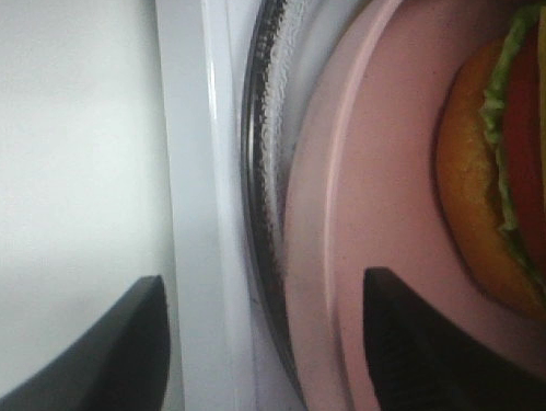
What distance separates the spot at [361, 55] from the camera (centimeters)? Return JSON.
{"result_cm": 13.2}

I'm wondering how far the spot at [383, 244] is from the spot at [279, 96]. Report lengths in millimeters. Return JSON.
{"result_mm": 59}

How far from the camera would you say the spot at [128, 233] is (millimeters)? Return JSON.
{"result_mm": 183}

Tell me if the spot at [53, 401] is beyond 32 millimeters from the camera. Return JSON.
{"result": true}

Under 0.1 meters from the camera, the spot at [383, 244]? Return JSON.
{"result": false}

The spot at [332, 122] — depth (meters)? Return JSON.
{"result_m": 0.129}

